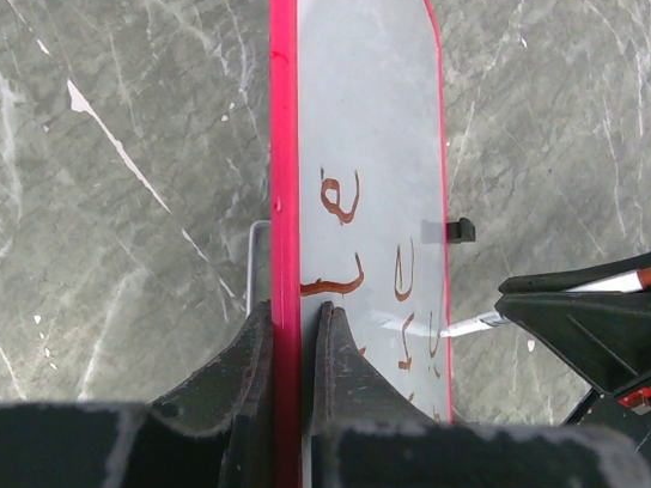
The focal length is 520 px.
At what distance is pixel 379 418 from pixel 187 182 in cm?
29.6

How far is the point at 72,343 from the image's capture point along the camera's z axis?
1.017 feet

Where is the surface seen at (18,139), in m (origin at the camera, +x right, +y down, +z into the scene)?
(-0.185, -0.063, 0.310)

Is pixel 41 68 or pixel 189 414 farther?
pixel 41 68

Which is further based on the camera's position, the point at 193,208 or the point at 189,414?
the point at 193,208

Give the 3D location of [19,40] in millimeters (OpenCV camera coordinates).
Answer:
(-187, -124, 315)

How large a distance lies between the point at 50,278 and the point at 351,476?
324 mm

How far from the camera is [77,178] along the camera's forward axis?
0.320m

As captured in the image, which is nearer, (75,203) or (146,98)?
(75,203)

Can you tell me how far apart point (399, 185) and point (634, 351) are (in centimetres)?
16.1

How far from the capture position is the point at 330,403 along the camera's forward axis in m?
0.078

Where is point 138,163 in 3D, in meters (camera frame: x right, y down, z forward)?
(-0.121, -0.052, 0.333)

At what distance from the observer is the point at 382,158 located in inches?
8.70

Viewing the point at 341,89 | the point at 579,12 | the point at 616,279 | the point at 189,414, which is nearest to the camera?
the point at 189,414

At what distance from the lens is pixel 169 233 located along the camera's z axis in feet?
1.103

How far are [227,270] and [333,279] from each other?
0.673 ft

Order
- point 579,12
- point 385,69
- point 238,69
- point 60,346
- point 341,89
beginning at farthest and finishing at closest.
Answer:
point 579,12 → point 238,69 → point 60,346 → point 385,69 → point 341,89

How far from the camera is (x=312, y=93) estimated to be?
14.4 cm

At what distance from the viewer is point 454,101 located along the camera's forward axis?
42.6 centimetres

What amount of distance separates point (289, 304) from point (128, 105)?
0.264 metres

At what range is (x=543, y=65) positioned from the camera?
46.3 cm

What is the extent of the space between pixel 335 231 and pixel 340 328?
4.6cm

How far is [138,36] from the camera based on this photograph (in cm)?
34.0
